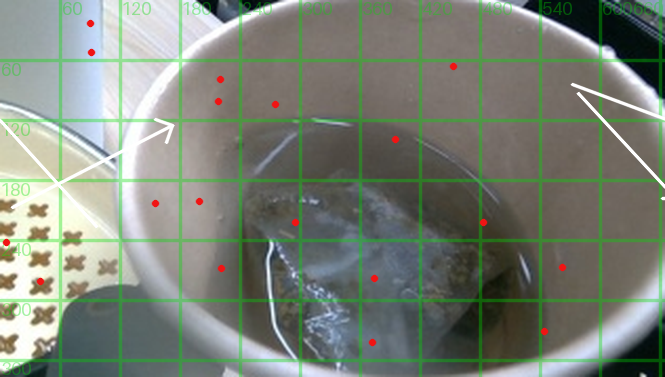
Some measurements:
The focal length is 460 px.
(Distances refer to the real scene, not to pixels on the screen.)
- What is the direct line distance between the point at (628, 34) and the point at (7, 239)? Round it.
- Estimated: 29 inches.
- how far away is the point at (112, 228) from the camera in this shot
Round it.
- Roughly 7 inches from the viewpoint.
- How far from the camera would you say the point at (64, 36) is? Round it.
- The camera is 8 inches from the point at (64, 36).
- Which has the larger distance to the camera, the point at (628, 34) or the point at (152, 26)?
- The point at (628, 34) is deeper.
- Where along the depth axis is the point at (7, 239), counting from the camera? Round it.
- 7 inches.
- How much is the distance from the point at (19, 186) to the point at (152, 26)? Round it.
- Roughly 13 inches in a straight line.
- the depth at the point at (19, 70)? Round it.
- Its depth is about 8 inches.
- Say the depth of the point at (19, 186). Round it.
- Roughly 7 inches.
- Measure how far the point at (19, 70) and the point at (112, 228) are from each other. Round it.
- Roughly 4 inches in a straight line.
